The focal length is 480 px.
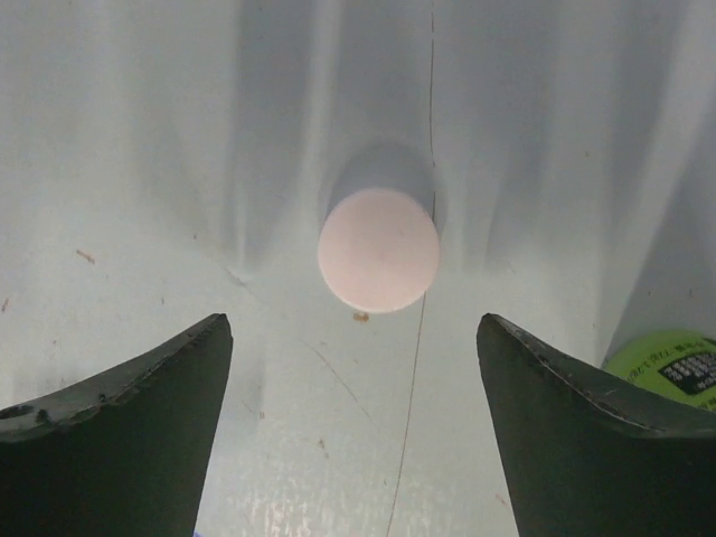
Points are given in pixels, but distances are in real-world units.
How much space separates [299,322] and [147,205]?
6.5 centimetres

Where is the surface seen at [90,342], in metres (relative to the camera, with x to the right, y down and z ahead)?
(-0.098, 0.027, 0.174)

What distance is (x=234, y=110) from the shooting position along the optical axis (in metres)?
0.15

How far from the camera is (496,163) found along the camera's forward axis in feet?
0.51

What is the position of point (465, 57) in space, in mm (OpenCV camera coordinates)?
(33, -65, 148)

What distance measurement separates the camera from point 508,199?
6.19 inches

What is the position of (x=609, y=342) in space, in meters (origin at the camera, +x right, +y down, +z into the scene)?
(0.087, 0.026, 0.167)

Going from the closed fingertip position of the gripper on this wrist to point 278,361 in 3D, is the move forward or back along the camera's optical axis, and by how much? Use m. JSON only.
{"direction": "forward", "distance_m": 0.023}

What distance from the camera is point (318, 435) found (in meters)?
0.18

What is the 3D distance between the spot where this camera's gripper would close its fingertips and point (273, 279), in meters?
0.04

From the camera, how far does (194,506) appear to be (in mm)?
116

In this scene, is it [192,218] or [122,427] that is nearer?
[122,427]

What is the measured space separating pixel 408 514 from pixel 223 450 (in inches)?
2.98

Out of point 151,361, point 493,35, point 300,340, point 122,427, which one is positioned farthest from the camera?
point 300,340

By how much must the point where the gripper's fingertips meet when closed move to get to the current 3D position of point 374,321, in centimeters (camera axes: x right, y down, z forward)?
(0.7, 0.1, 1.9)

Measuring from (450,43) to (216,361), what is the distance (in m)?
0.12

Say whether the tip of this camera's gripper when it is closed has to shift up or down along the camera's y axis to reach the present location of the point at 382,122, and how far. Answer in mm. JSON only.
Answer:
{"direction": "up", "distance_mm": 64}

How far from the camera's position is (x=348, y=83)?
151mm

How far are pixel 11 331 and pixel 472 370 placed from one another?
16.8cm

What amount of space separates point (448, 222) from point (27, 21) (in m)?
0.15

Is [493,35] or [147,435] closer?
[147,435]

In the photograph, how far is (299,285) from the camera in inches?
6.55

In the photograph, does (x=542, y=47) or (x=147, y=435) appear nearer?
(x=147, y=435)

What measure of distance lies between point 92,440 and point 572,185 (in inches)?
5.81

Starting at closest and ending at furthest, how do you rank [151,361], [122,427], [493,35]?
[122,427] < [151,361] < [493,35]

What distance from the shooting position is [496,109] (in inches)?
5.95

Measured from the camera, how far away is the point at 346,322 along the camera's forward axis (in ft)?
0.55
